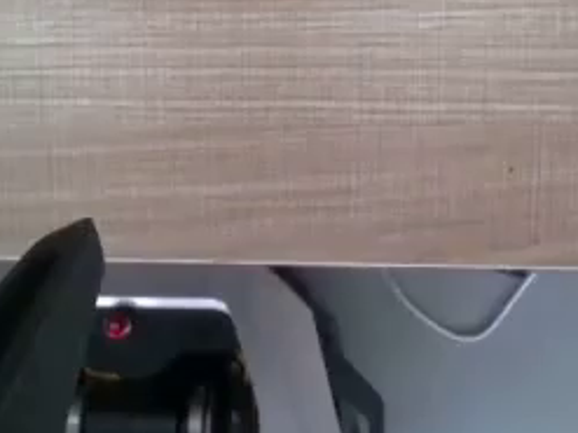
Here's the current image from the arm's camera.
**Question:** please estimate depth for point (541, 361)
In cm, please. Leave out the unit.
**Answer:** 102.0

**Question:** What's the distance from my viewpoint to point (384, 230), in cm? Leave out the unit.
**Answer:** 32.3

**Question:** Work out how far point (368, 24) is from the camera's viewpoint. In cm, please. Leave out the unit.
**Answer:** 32.3

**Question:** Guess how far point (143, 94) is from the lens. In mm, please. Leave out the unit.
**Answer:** 337

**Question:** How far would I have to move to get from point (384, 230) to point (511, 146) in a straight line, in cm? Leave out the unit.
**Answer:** 6.3

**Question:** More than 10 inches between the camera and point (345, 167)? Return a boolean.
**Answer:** True

